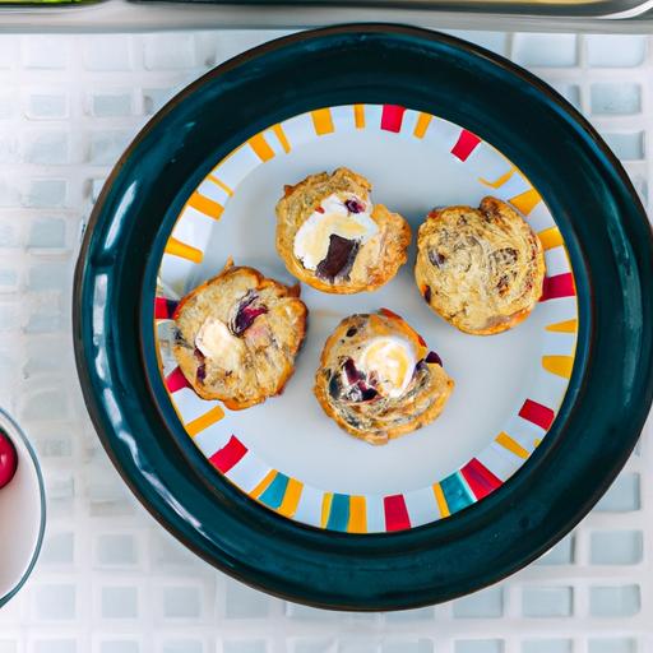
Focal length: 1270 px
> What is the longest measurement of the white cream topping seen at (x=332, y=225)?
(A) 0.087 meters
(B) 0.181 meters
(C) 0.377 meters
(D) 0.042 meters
D
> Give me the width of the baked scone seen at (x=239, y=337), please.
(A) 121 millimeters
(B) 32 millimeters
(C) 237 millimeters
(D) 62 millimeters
D
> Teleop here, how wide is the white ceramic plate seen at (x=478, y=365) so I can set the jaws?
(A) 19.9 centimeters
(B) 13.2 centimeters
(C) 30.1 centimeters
A
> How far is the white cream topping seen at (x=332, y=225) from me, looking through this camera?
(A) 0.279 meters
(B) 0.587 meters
B
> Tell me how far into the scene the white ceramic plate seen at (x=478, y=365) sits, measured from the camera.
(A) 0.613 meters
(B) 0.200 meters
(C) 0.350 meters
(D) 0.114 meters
A
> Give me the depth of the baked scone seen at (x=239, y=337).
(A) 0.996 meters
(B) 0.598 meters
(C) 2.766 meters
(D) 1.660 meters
B
